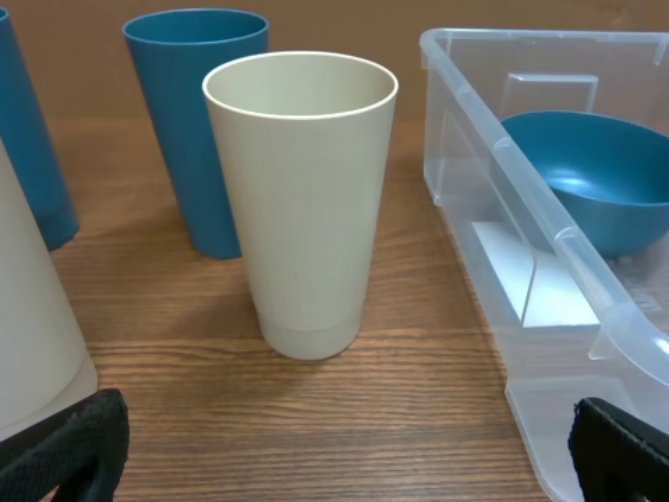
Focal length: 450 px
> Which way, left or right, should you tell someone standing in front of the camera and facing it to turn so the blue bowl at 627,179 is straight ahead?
Left.
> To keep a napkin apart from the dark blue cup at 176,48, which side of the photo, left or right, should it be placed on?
Right.
